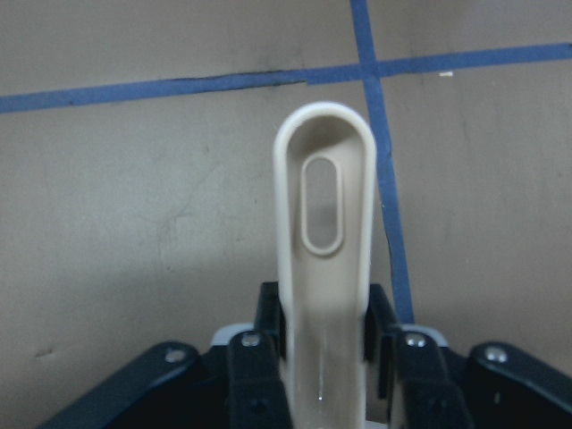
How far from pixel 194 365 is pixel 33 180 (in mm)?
194

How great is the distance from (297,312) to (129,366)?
0.237 ft

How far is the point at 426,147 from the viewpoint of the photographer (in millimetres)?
246

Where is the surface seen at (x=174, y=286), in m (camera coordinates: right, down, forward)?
(-0.064, 0.041, 0.231)

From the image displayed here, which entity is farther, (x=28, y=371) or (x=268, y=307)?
(x=28, y=371)

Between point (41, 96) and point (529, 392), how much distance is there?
27.6 centimetres

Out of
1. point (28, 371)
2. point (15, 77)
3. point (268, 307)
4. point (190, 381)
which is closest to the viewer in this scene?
point (190, 381)

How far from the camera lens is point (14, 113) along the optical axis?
0.24m

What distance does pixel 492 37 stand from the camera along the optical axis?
25.7 cm

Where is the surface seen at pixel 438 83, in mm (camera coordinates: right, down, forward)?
(90, -79, 251)

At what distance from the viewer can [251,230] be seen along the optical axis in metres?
0.24

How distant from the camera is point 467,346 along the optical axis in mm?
229

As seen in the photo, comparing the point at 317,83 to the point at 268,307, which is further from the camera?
the point at 317,83

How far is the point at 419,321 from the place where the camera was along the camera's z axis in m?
0.23

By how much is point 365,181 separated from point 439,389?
0.07m

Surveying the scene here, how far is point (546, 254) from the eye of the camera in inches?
9.35

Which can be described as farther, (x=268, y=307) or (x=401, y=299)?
(x=401, y=299)

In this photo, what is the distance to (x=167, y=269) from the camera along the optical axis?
23.2 cm

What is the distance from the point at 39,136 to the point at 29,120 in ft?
0.04

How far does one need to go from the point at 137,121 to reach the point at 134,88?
0.02 metres

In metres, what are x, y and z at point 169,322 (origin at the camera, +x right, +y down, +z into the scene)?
(-0.066, 0.060, 0.228)

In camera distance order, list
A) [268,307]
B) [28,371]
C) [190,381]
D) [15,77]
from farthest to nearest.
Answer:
1. [15,77]
2. [28,371]
3. [268,307]
4. [190,381]

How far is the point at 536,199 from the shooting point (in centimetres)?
24.2
